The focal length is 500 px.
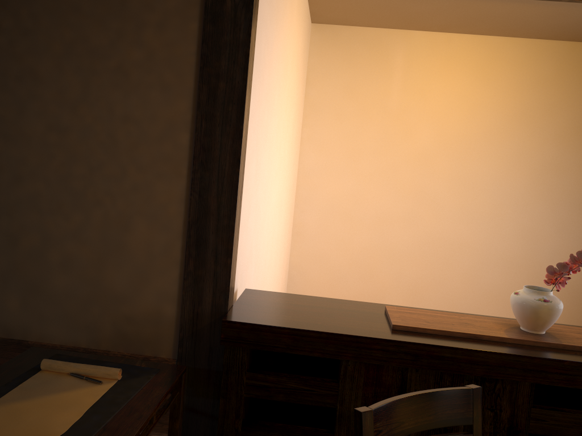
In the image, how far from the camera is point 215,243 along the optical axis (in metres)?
1.91

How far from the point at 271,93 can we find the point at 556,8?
2.91m

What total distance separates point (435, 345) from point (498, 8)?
11.9ft

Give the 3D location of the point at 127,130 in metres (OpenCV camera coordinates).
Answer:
(-0.63, -0.28, 1.93)

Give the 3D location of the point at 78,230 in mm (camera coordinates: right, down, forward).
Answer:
(-834, 107, 1973)

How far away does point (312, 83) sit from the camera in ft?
17.5

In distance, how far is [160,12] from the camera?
1888mm

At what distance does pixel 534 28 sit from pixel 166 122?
167 inches

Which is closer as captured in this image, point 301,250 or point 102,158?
point 102,158

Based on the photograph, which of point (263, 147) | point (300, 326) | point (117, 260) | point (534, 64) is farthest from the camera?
point (534, 64)

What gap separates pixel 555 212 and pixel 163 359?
182 inches

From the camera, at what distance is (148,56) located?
6.24 feet

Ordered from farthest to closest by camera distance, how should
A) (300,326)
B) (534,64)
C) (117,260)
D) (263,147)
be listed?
(534,64) → (263,147) → (117,260) → (300,326)

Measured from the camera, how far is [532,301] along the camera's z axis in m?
1.91

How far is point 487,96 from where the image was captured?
520 centimetres

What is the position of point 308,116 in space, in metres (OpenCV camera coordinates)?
(0.18, -0.93, 5.37)

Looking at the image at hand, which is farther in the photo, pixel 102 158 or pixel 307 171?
pixel 307 171

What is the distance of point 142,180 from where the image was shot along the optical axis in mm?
1937

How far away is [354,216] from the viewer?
212 inches

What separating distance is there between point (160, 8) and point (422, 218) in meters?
4.03

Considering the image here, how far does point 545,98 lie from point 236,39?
4.36 metres

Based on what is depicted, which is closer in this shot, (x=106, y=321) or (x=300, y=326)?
(x=300, y=326)

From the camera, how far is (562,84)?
16.8 feet
